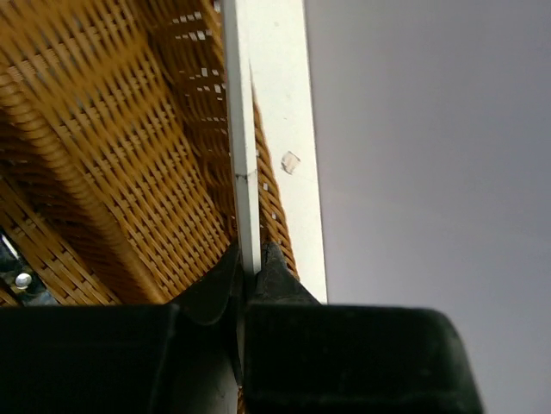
I need the actual distance from pixel 150,128 to pixel 483,301, not the on-screen one. Answer in a sentence.

That's roughly 38.9 centimetres.

In this picture, how far from the camera is pixel 150,128? Answer in a sentence.

It's roughly 20.0 centimetres from the lens.

Give the depth of pixel 375,132 relative to the camera. Answer in a sentence.

It's 33.4 centimetres away.

Quick one: depth of pixel 350,162? Tell me briefly.

Approximately 37.2 centimetres.

Camera-to-pixel 483,301 range? Answer in a sentence.

It's about 37.7 centimetres away.

Tell me the depth offset from pixel 157,203 to pixel 534,180. Answer in a sentence.

Pixel 534,180 sits 5.8 centimetres further back.

Give me the depth of pixel 532,154. Answer in a sentence.

I'd say 26.7 centimetres.

How far is it from pixel 350,162 over to pixel 532,154? Tell me briefly.

Straight line: 16.0 centimetres.

